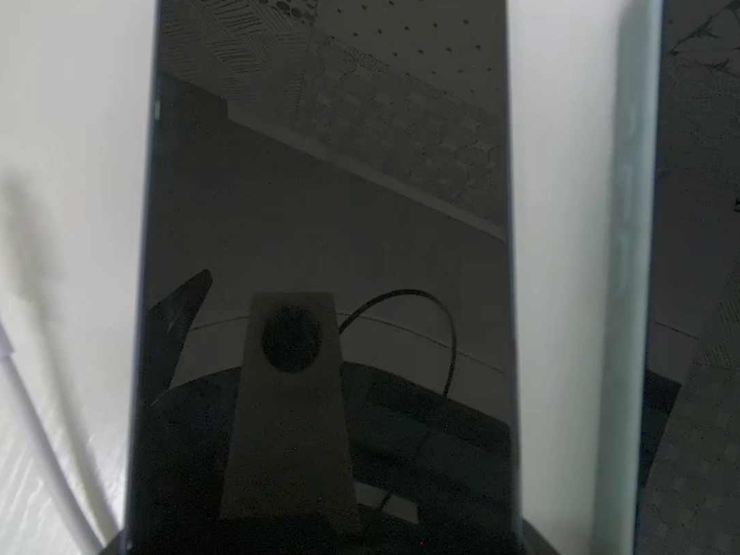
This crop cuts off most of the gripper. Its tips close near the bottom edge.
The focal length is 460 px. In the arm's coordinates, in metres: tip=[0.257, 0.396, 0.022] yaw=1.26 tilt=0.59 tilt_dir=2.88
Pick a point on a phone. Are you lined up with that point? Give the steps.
Phone: pixel (324, 167)
Spot straight below the gripper: (323, 548)
Error right in the image: about 0.000 m
Error up in the image: about 0.072 m
Image right, in the arm's axes = (cos(yaw), sin(yaw)) = (cos(1.26), sin(1.26)) = (0.306, 0.952)
Image up, in the arm's axes = (-sin(yaw), cos(yaw)) = (-0.952, 0.306)
Move = error right * image right + error up * image up = 0.000 * (0.306, 0.952) + 0.072 * (-0.952, 0.306) = (-0.069, 0.022) m
Goal = tip + move = (0.257, 0.396) + (-0.069, 0.022) = (0.188, 0.418) m
Distance to move = sqrt((-0.069)^2 + 0.022^2) = 0.072 m
Lined up (within 0.02 m)? 0.072 >= 0.02, so no
